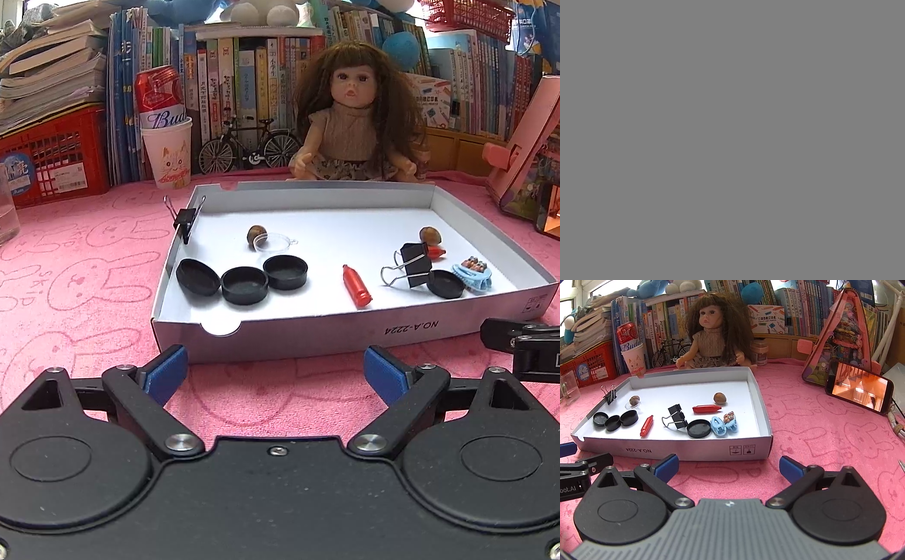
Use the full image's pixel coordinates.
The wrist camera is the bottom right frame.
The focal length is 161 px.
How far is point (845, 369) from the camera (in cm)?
26.7
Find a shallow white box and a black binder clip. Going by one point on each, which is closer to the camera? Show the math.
Shallow white box: at (697, 450), depth ≈ 16.3 cm
Black binder clip: at (677, 417), depth ≈ 21.3 cm
Compare the depths: 16.3 < 21.3
Closer to the camera: shallow white box
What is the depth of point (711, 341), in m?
0.396
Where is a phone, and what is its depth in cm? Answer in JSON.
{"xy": [858, 387], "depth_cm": 25.7}
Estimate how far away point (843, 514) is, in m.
0.040
